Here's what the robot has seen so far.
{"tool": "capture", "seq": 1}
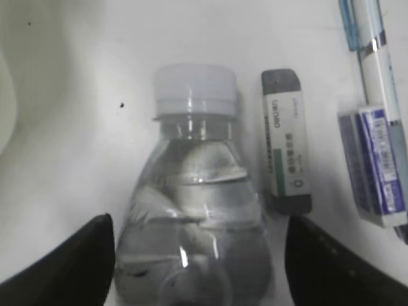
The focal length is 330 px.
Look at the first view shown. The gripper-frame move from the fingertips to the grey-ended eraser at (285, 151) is 4 cm right, 2 cm up and 4 cm forward.
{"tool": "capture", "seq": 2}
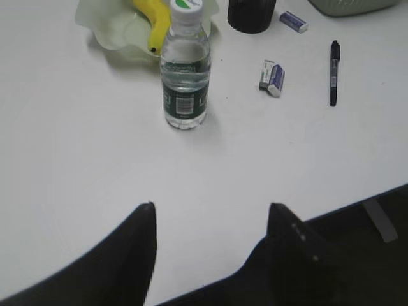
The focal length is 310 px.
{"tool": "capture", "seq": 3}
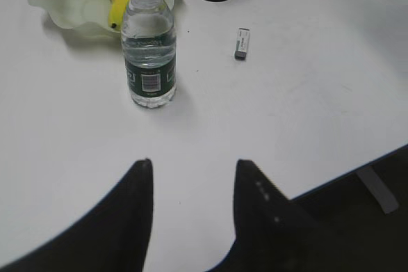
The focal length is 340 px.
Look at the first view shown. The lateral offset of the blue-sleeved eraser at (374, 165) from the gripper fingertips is 7 cm right.
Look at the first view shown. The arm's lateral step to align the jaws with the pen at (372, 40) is 8 cm right.
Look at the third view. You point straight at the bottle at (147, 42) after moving 4 cm left and 0 cm up.
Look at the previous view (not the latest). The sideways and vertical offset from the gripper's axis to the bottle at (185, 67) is 2 cm left and 3 cm up.
